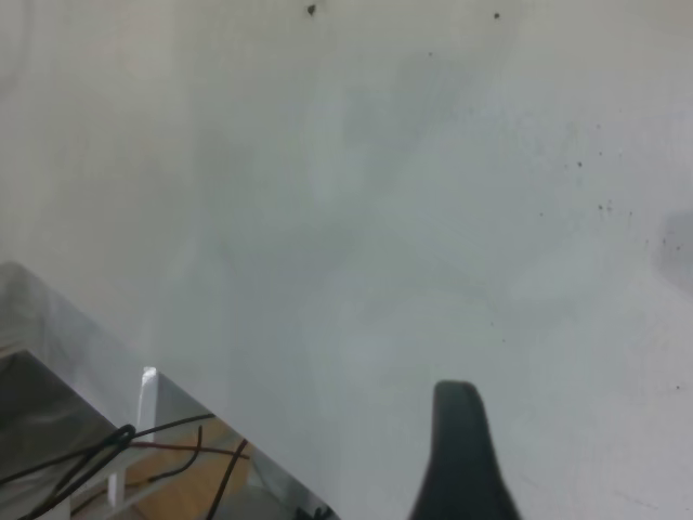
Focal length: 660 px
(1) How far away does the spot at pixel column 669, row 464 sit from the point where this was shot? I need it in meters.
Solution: 0.236
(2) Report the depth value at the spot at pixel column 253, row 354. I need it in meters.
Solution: 0.364
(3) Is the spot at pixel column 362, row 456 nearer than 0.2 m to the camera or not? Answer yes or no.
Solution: No
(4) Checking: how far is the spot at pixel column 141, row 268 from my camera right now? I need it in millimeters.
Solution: 410
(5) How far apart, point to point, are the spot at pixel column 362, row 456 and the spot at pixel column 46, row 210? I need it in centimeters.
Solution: 28.6
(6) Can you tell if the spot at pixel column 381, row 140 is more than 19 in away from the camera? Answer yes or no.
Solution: No
